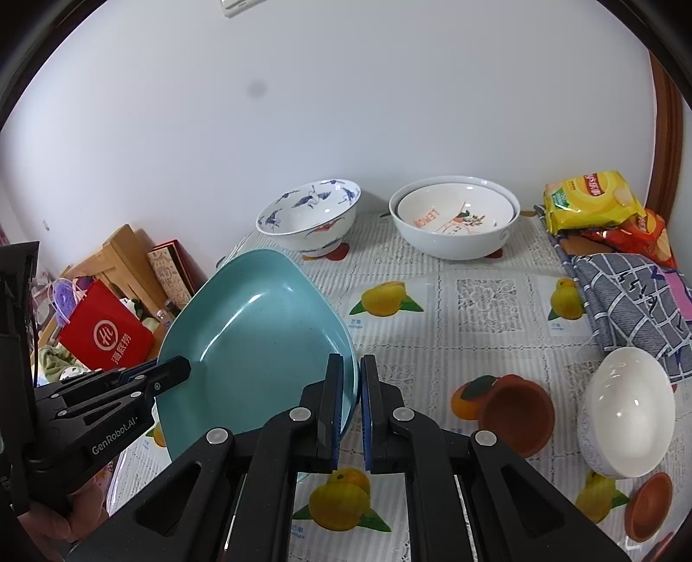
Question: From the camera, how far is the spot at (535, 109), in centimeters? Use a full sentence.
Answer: The z-distance from the camera to the spot at (535, 109) is 29 cm.

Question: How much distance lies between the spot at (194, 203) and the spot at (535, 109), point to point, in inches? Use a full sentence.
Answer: distance from the spot at (194, 203) to the spot at (535, 109) is roughly 31 in

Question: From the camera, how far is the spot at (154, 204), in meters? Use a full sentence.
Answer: From the lens, the spot at (154, 204) is about 0.59 m away.

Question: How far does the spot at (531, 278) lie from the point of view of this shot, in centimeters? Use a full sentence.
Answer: The spot at (531, 278) lies at roughly 29 cm from the camera.

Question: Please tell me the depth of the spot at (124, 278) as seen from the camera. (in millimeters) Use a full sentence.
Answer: The spot at (124, 278) has a depth from the camera of 668 mm.

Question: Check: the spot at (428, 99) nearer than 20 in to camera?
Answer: Yep.

